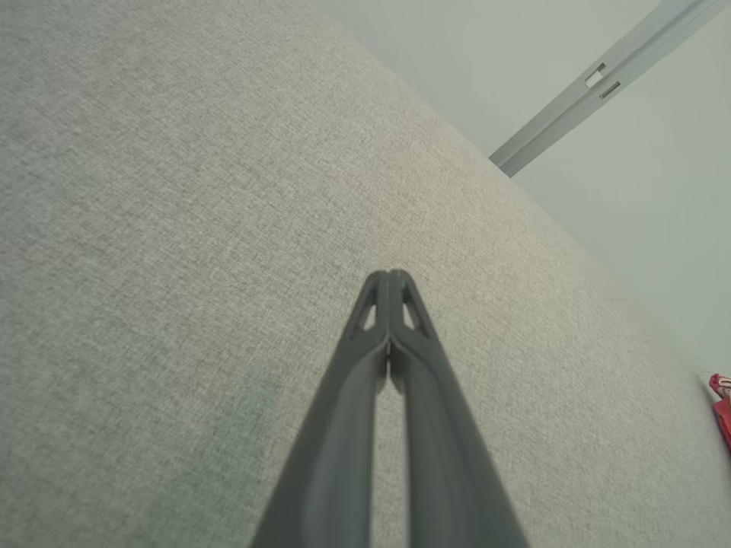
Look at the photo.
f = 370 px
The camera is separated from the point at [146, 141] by 15.2 cm.
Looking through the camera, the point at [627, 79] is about 54.8 cm away.
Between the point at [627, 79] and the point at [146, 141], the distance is 68.3 cm.
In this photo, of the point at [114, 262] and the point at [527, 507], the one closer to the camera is the point at [114, 262].
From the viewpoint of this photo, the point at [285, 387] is 13.9 cm away.
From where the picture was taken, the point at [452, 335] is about 19.9 cm away.
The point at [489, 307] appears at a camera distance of 22.9 cm.
